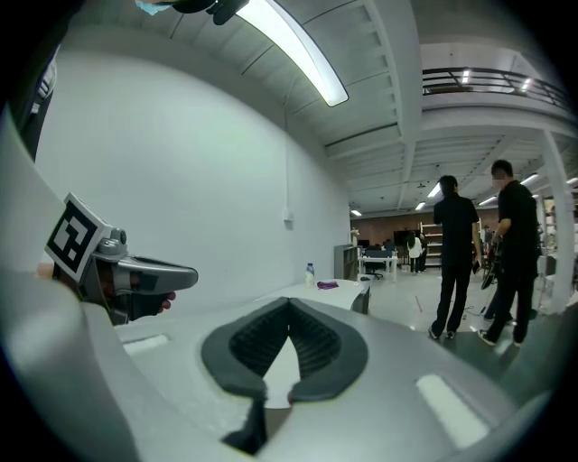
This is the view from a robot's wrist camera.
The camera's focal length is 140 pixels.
Prompt: Which is nearer to us in this shot, the spot at pixel 353,261 or the spot at pixel 232,249?
Response: spot at pixel 232,249

Prompt: Tell me the distance from the camera to the spot at pixel 350,275. (in meters)
Response: 2.08

Prompt: Would the spot at pixel 215,198 be more than 0.46 m from the camera in this shot?
Response: yes

Prompt: Which sits in front relative to the camera, the spot at pixel 223,295 or the spot at pixel 357,164?
Response: spot at pixel 223,295

Prompt: What distance is the spot at pixel 323,277 from the camera at? (in meters)
Response: 1.60

Prompt: Give the 3D distance separating the spot at pixel 223,295 and the spot at pixel 353,261. (in meters)
Response: 2.15

